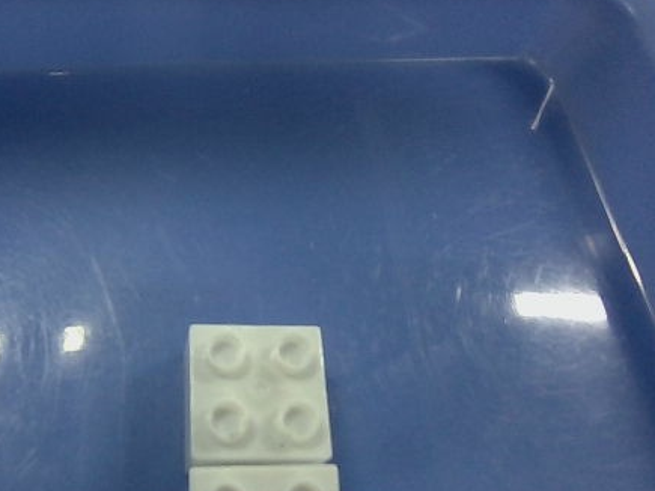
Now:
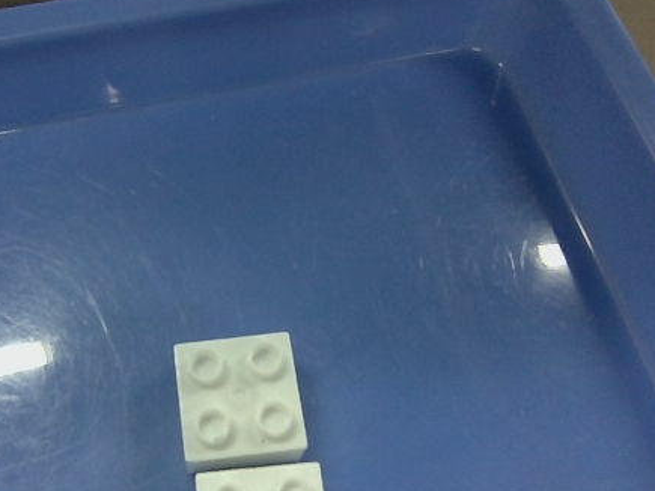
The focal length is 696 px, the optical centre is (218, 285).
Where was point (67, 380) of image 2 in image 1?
[59, 352]
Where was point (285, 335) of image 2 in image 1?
[316, 329]
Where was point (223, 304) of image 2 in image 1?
[242, 291]
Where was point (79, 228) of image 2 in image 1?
[90, 187]
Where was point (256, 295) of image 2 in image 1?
[280, 286]
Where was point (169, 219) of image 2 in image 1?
[191, 191]
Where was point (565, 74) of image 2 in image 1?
[626, 96]
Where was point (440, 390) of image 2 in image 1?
[471, 413]
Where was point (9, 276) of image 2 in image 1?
[6, 229]
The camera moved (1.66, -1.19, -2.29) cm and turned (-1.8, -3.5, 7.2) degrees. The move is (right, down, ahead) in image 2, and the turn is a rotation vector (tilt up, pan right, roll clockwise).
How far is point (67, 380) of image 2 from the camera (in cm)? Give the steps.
Same point in image 1: (59, 352)
Lens distortion: small
Without the rotation = (59, 352) rotated by (1.8, 3.5, -7.2) degrees = (112, 346)
Parallax in x = 112 − 67 = 45 px
Pixels from centre = 112 − 218 = -106 px
Depth = (focal length × move right − pixels from centre × move ahead) / parallax = (696 × 1.66 − (-106) × (-2.29)) / 45 = (1155.36 − 242.74) / 45 = 912.62 / 45 = 20.3 cm
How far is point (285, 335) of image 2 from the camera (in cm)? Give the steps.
Same point in image 1: (316, 329)
Lens distortion: small
Without the rotation = (316, 329) rotated by (1.8, 3.5, -7.2) degrees = (363, 292)
Parallax in x = 363 − 285 = 78 px
Pixels from centre = 363 − 218 = 145 px
Depth = (focal length × move right − pixels from centre × move ahead) / parallax = (696 × 1.66 − 145 × (-2.29)) / 78 = (1155.36 − (-332.05)) / 78 = 1487.41 / 78 = 19.1 cm
